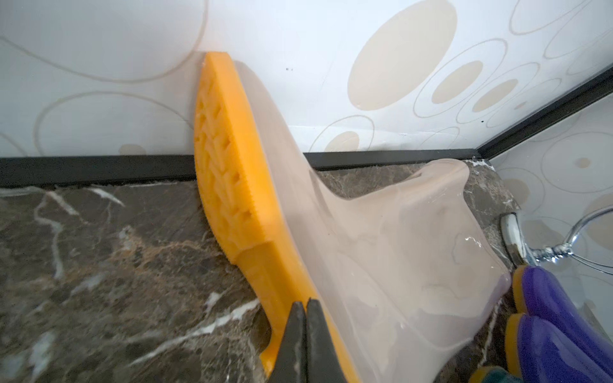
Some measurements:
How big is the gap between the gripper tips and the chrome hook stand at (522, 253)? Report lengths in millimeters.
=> Approximately 389 millimeters
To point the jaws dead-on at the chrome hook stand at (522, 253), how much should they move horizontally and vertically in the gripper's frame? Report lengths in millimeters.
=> Right 320 millimeters / down 129 millimeters
